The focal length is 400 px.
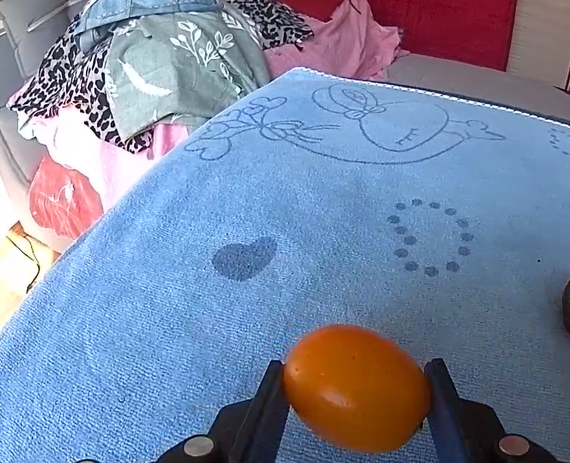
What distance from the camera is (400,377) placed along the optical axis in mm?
101

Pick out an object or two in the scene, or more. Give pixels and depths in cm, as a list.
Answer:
- oval orange fruit [358, 388]: 9.8 cm

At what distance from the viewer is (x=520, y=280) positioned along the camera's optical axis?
0.619 ft

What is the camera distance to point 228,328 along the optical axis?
17.9cm

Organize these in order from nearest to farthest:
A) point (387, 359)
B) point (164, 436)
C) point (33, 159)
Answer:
point (387, 359) < point (164, 436) < point (33, 159)

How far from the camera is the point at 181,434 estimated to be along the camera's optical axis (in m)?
0.138

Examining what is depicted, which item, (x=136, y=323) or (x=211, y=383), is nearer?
(x=211, y=383)

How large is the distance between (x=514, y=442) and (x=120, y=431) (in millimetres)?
144

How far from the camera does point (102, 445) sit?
0.134m

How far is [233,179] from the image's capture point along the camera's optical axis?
0.904 feet

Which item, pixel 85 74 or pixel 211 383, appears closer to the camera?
pixel 211 383

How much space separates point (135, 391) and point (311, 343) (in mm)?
93

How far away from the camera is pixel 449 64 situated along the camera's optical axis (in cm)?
187.8

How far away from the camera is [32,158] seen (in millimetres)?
1244

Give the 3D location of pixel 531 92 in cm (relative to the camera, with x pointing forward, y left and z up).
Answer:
(156.6, -114.2, 70.8)

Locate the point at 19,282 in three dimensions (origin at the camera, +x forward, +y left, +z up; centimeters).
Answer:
(134.9, 109.1, -16.9)

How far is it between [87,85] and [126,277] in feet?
2.823

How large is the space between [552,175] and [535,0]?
10.287 ft
